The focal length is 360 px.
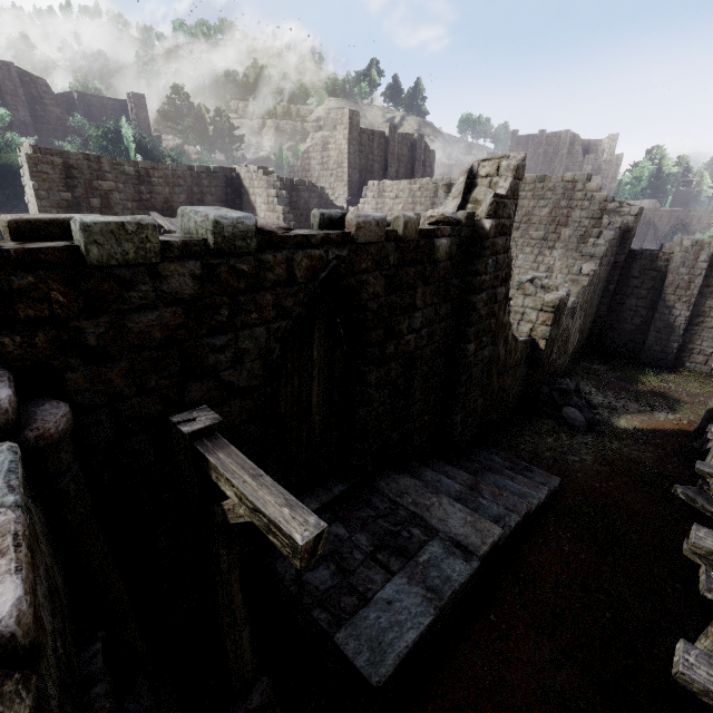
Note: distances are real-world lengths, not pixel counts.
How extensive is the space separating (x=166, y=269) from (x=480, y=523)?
6072 mm

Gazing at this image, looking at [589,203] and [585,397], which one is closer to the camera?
[585,397]

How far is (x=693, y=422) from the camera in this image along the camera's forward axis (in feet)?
43.0

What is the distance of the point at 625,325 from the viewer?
63.4 ft

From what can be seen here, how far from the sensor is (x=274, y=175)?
67.7 ft

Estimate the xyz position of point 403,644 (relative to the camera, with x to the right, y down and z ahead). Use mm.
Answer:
(584, 3553, 4398)

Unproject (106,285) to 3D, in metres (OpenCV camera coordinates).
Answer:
(-2.03, -0.58, 2.90)

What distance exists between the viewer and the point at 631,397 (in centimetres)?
1498

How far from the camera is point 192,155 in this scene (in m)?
76.1

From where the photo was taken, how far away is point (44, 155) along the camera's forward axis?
1596 cm

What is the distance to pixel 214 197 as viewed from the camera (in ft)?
72.6

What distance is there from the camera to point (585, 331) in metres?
18.3

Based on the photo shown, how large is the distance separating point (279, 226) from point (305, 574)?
15.9 ft

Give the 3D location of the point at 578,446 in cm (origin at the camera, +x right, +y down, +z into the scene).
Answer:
(705, 284, 1130)

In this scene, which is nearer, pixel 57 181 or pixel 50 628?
pixel 50 628

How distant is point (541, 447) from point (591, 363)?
10.0 metres

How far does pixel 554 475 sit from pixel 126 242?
36.0ft

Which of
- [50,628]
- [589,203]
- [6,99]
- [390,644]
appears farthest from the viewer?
[6,99]

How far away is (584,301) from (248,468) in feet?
58.6

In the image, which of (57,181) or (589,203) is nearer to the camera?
(57,181)

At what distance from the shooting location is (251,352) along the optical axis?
4.15 meters

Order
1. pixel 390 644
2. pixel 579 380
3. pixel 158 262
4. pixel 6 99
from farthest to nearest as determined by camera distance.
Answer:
1. pixel 6 99
2. pixel 579 380
3. pixel 390 644
4. pixel 158 262

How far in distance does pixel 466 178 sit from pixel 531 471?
7.67m
